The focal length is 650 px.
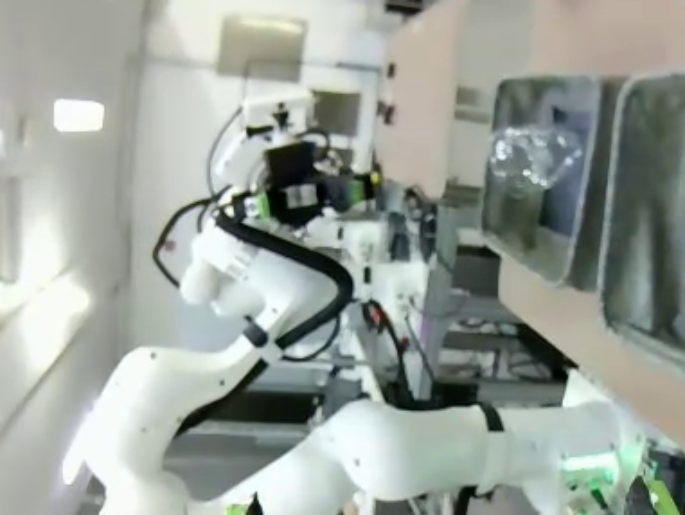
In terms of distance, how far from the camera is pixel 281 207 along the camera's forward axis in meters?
0.704

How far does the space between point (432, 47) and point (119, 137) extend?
3782 millimetres

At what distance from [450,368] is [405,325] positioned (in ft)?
1.065

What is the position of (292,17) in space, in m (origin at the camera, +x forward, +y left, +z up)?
(5.769, 0.487, 2.197)

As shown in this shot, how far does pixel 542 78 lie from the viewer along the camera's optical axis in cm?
74.5

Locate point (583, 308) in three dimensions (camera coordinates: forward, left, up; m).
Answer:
(0.726, -0.278, -0.056)

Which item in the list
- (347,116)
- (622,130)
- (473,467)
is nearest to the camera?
(622,130)

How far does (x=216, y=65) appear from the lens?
18.750ft

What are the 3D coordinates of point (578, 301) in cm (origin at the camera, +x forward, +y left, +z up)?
(74.1, -27.6, -4.9)

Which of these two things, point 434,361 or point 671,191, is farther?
point 434,361

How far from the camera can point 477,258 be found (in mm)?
2133

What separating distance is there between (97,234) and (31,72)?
1629mm

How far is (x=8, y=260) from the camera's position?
10.044 feet

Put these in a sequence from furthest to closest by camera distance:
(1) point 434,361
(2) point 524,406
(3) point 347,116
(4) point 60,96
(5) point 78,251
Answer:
(3) point 347,116
(5) point 78,251
(4) point 60,96
(2) point 524,406
(1) point 434,361

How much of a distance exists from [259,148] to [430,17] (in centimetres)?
162.9

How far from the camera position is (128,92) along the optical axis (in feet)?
17.711

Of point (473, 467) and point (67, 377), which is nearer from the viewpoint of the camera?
point (473, 467)

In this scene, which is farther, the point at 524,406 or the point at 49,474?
the point at 49,474

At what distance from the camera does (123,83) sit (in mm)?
5202

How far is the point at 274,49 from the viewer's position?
574.4 centimetres

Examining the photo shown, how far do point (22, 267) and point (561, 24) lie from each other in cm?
319.2

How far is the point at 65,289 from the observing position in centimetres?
395.1

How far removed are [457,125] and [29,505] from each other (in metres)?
2.959
